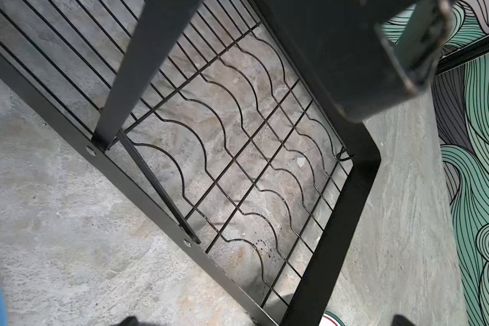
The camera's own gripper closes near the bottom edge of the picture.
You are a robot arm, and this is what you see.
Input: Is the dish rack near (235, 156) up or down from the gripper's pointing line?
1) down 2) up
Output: 1)
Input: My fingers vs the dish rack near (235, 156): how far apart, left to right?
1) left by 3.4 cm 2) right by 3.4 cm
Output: 1)
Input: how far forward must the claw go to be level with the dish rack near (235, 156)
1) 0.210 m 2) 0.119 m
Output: 1)
